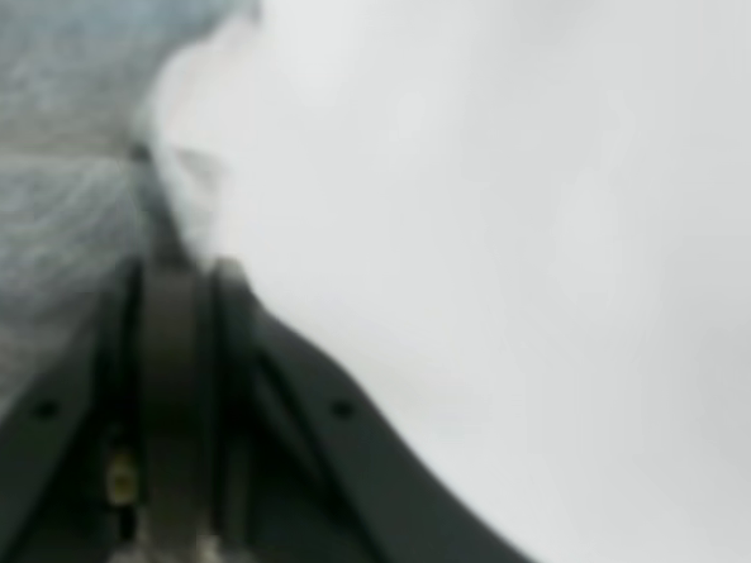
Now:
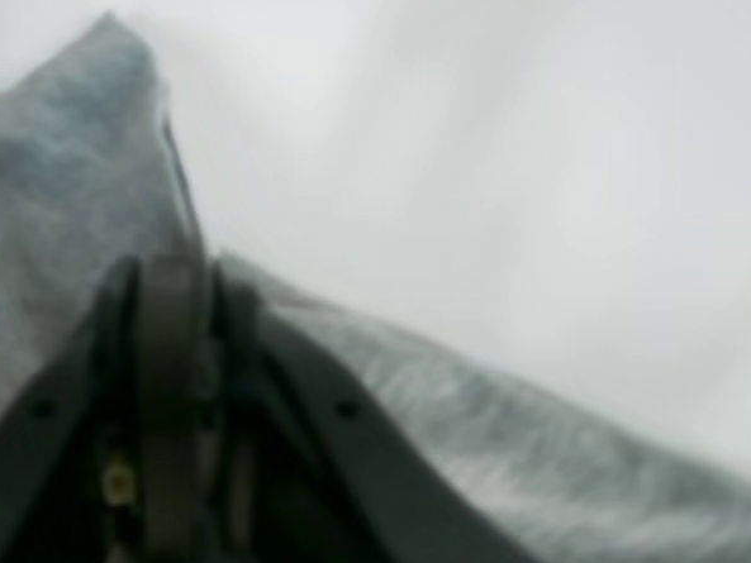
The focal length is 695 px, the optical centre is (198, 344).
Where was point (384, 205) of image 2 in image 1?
out of view
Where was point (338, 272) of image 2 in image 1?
out of view
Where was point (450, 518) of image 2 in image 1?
on the gripper
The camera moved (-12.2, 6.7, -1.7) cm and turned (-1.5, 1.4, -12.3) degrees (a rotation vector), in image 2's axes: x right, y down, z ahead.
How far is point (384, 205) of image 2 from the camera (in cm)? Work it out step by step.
Same point in image 1: out of view, so can't triangulate
Depth by eye: about 20.1 cm
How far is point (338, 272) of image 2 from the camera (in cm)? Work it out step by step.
Same point in image 1: out of view, so can't triangulate
Depth by eye: about 20.1 cm
